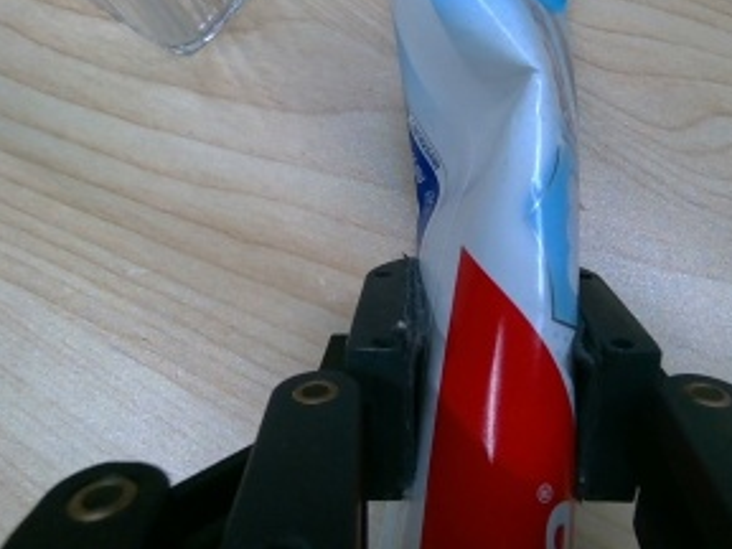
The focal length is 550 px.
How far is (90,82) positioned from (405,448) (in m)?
0.11

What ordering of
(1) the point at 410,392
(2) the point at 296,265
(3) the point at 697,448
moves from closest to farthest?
(3) the point at 697,448
(1) the point at 410,392
(2) the point at 296,265

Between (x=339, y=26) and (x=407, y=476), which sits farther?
(x=339, y=26)

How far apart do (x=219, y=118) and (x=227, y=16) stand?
25mm

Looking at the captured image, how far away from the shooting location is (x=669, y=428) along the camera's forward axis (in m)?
0.06

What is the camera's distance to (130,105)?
0.441ft

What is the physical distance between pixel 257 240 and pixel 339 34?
5.2 centimetres

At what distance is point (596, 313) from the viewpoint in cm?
8.0

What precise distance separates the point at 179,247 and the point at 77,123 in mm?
39

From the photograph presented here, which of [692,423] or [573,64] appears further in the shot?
[573,64]

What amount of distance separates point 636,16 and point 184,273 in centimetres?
11.9

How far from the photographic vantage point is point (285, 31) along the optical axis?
13.4 cm

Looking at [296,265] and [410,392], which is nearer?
[410,392]

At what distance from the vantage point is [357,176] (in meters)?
0.12

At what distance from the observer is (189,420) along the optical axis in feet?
0.38

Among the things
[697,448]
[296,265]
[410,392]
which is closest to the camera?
[697,448]

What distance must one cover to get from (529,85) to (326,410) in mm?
53

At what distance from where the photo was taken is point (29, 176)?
0.438ft

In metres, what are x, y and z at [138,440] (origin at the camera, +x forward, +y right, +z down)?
(0.117, -0.046, 0.034)

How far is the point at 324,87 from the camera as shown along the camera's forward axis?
0.424 ft

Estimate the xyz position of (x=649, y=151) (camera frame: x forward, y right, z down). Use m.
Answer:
(0.117, 0.063, -0.028)

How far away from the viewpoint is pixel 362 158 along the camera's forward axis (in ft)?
0.41

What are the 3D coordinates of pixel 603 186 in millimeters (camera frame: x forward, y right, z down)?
(116, 52, -19)
